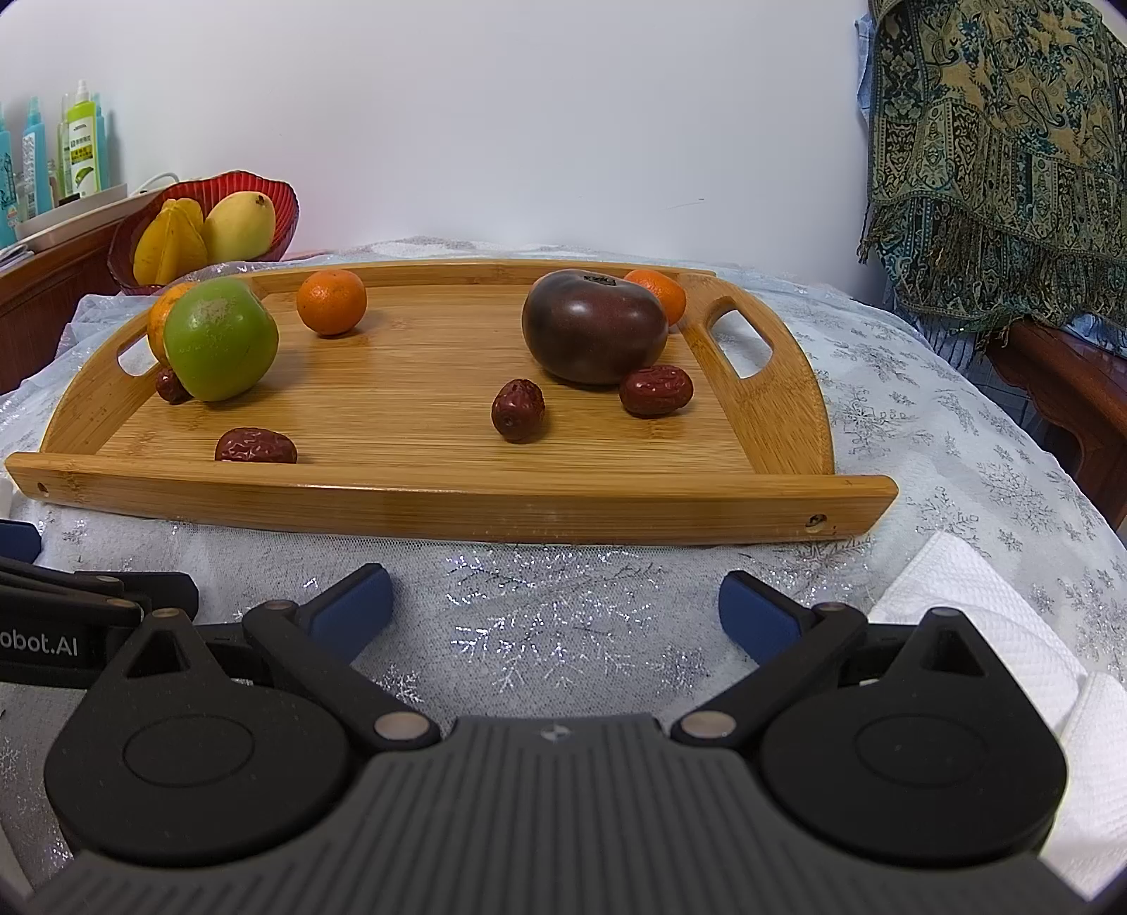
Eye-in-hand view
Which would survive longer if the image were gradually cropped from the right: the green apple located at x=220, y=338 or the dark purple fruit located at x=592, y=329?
the green apple
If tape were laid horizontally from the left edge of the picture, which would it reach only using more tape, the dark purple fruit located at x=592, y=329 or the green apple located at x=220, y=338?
the dark purple fruit
